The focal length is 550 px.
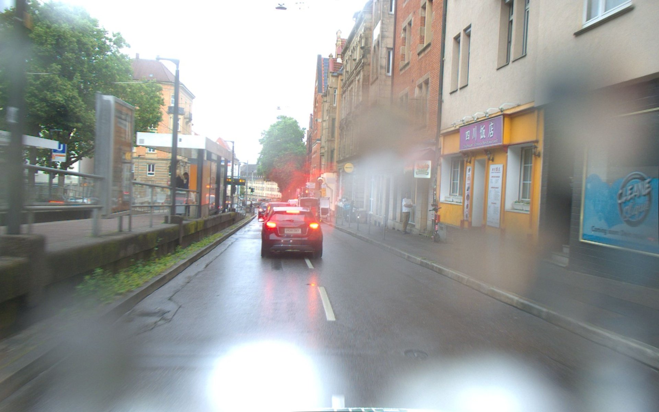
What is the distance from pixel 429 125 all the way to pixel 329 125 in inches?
1550

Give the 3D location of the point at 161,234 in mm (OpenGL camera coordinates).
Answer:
(-3700, -649, -11790)

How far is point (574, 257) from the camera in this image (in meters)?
11.7

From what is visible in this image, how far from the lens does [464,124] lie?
1909cm

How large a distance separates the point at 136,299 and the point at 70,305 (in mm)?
1362

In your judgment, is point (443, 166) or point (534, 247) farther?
point (443, 166)

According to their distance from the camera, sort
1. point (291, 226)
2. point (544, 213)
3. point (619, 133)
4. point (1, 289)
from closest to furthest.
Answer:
point (1, 289)
point (619, 133)
point (544, 213)
point (291, 226)

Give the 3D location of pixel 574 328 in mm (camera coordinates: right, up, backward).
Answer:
(3050, -1525, -7062)

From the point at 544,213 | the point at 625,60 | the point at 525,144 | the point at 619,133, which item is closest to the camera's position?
the point at 625,60

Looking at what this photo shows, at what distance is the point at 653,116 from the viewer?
9728mm

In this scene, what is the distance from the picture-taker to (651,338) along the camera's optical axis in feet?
20.2

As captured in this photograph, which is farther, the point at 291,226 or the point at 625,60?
the point at 291,226

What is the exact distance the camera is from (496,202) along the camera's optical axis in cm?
1589

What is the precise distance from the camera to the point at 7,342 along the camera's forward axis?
209 inches

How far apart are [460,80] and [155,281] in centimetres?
1365

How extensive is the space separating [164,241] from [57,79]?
33.7 m

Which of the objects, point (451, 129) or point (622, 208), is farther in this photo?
point (451, 129)

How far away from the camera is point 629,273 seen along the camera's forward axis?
9917 millimetres

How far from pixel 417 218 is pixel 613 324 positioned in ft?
59.8

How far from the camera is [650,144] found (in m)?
11.8

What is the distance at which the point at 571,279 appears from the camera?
10.6 m

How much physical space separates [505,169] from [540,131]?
211cm

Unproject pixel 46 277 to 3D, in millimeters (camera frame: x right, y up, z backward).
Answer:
(-3064, -764, -5897)
